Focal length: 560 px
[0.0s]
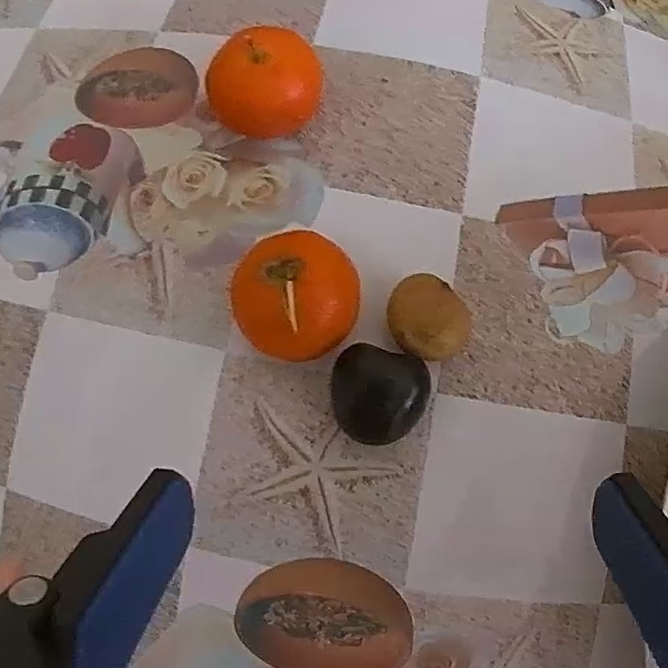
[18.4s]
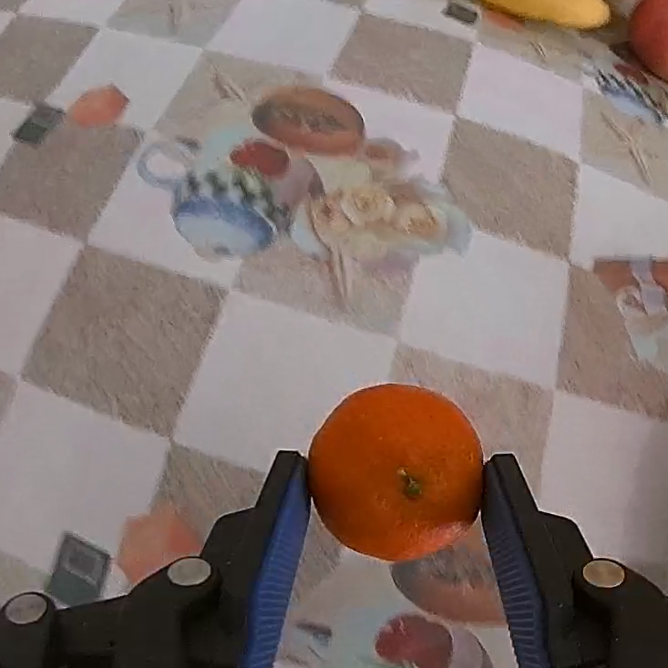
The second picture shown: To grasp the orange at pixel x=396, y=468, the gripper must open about 1.4in.
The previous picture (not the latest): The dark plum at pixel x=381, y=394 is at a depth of 5.8in.
